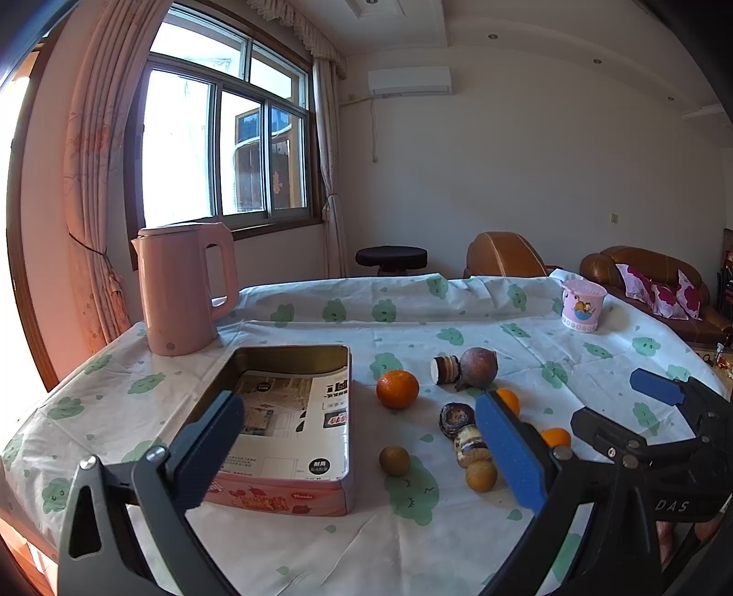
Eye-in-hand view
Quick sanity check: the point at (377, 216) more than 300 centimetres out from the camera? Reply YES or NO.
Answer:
NO.
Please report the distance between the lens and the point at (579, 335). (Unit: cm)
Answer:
Approximately 41.5 centimetres.
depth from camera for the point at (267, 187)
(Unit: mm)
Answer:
Approximately 1753 millimetres.
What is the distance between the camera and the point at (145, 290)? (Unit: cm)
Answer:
Approximately 36.7 centimetres.
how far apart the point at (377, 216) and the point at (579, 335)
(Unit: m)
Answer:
Approximately 2.388 metres.
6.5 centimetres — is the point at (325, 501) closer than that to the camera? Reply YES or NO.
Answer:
NO.
